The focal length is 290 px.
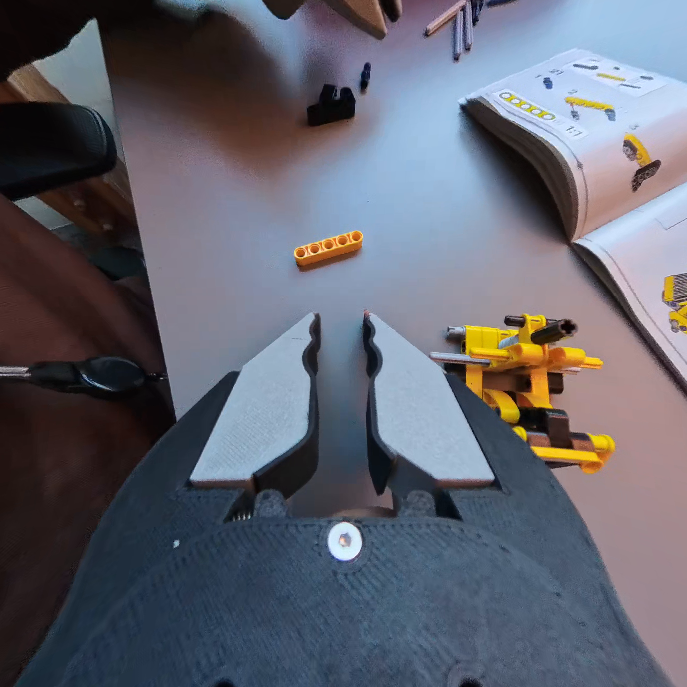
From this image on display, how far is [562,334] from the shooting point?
107 millimetres

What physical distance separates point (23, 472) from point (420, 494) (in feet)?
0.656

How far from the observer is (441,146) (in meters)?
0.183

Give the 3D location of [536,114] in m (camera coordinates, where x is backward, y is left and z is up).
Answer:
(-0.164, -0.110, 0.130)

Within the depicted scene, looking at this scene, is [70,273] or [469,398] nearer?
[469,398]

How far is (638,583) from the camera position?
0.129m

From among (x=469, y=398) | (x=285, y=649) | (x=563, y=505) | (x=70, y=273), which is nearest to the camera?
(x=285, y=649)

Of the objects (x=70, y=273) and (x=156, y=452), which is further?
(x=70, y=273)

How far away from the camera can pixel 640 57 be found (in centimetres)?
20.0

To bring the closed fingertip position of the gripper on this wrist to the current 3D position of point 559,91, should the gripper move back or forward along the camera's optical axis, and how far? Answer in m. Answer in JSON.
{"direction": "forward", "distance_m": 0.020}

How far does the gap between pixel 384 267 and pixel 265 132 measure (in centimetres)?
11.9

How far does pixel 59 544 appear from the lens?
6.02 inches

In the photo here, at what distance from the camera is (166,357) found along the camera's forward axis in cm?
15.1

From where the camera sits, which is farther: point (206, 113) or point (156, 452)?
point (206, 113)

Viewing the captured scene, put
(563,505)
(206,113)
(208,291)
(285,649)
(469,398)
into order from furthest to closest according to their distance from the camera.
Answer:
1. (206,113)
2. (208,291)
3. (469,398)
4. (563,505)
5. (285,649)

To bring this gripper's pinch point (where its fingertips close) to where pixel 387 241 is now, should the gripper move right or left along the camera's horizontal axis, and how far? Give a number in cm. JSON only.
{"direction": "right", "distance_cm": 2.6}

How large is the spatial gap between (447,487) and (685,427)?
0.559 ft

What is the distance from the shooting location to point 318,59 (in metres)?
0.198

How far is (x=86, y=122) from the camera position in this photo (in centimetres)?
25.5

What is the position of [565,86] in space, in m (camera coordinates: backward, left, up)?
(-0.175, -0.135, 0.156)

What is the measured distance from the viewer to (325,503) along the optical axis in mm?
136

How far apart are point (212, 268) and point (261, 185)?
60 mm

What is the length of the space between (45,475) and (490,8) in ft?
1.363

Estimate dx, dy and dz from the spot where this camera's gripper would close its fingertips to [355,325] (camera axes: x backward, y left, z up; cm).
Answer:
(-0.3, -0.7, -0.4)

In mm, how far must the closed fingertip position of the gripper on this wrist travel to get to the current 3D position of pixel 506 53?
224

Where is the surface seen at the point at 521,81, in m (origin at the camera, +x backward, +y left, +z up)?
(-0.183, -0.113, 0.166)

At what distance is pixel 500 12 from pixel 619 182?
165mm
